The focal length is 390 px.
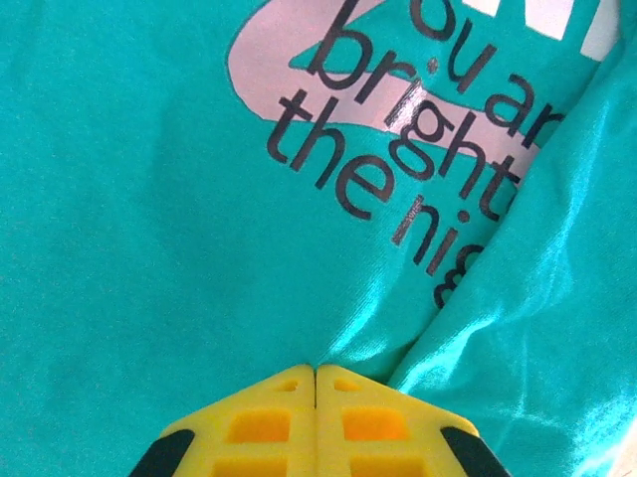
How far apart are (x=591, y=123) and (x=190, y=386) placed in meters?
0.125

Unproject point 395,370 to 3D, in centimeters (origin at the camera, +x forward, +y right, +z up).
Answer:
(10.1, 2.1, -3.4)

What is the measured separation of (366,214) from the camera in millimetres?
99

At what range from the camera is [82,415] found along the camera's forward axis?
96 mm

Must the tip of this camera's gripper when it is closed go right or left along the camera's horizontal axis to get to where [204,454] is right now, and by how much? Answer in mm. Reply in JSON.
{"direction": "left", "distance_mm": 17}

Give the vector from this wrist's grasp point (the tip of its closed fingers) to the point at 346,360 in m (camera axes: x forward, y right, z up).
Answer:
(0.005, 0.008, 0.005)

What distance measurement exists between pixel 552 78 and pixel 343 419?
101 mm

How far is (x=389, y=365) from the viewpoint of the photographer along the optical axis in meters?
0.101

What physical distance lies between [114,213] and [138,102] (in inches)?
1.05

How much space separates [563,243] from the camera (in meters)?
0.104

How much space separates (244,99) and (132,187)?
34 mm

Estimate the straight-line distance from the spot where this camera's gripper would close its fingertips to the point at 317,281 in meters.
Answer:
0.025

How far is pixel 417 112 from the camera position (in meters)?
0.099

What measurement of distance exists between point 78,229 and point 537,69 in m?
0.123

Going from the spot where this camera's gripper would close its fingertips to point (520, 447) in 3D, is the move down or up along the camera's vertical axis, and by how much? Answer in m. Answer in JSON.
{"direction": "down", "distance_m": 0.021}

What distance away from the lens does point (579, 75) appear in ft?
0.340

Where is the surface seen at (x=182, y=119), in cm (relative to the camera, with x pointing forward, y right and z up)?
(9.2, -3.1, 2.8)

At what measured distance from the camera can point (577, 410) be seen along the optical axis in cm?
10.3

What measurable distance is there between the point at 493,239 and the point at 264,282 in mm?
62

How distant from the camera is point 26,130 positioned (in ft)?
0.286

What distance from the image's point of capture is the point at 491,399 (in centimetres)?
10.1

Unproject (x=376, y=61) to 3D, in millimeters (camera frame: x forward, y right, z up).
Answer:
(94, 16, 43)
